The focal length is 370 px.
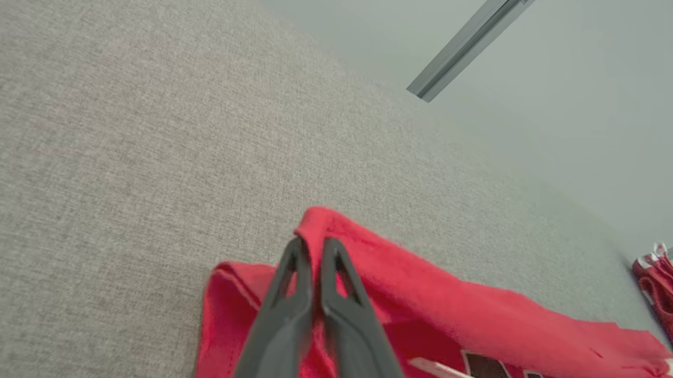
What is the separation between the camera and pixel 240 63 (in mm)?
257

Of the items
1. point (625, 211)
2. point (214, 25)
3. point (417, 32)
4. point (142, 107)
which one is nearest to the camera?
point (142, 107)

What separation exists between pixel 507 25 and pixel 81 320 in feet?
2.479

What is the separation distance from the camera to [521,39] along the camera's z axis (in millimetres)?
699

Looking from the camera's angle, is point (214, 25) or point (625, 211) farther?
point (625, 211)

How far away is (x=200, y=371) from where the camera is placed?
0.418 ft

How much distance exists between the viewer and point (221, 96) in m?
0.224

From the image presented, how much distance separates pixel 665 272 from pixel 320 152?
1.598ft

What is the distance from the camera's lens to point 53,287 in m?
0.120

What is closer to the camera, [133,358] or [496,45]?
[133,358]

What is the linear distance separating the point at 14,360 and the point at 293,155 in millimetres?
159

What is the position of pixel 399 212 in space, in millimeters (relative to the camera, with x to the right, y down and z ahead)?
(42, 16, 251)

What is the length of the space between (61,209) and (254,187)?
8.5cm

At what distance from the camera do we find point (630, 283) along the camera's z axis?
1.518ft

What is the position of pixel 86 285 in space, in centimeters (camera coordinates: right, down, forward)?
(-8.8, 3.4, 12.6)

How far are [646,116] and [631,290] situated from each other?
55.2 cm

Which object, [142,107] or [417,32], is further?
[417,32]

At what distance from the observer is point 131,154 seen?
166 millimetres

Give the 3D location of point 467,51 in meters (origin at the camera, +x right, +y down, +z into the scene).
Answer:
(0.239, -0.252, 0.715)

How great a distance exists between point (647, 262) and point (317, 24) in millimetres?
600

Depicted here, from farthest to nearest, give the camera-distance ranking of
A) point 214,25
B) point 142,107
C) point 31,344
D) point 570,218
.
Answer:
1. point 570,218
2. point 214,25
3. point 142,107
4. point 31,344

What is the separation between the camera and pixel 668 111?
806 mm

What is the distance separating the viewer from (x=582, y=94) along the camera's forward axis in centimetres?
77.7
